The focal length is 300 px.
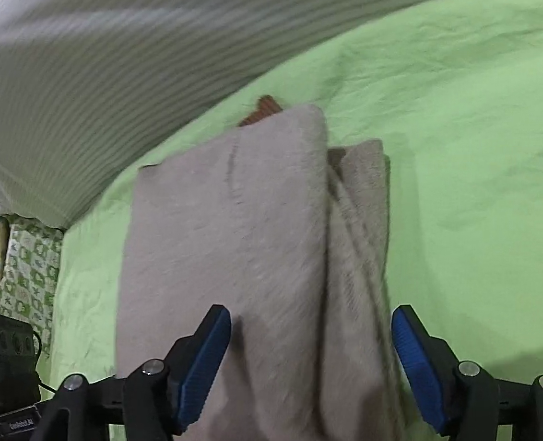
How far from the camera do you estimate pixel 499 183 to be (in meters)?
0.115

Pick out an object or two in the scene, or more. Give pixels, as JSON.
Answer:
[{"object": "narrower folded strip", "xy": [361, 224]}]

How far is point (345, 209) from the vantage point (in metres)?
0.140

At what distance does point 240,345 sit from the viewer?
0.125 metres

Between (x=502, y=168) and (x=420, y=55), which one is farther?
(x=420, y=55)

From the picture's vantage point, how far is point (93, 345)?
32.5 cm

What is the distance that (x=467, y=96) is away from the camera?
0.466 ft

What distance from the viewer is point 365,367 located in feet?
0.331

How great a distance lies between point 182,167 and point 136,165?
16.9 cm

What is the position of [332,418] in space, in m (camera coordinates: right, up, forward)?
(0.022, -0.079, 0.097)

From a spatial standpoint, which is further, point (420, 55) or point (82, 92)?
point (82, 92)

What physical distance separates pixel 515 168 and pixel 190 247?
0.629 feet

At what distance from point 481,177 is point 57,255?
29.43 inches

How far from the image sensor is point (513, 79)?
0.399ft

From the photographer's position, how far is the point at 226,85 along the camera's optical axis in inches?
10.57

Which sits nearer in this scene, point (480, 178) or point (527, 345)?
point (527, 345)

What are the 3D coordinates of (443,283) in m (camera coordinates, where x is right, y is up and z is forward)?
(0.080, -0.029, 0.120)
